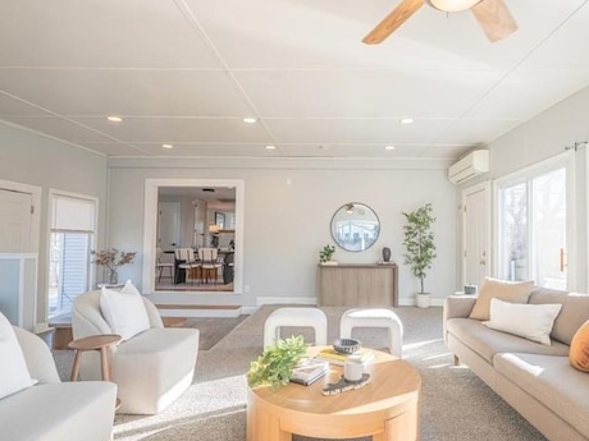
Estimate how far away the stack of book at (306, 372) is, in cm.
225.8
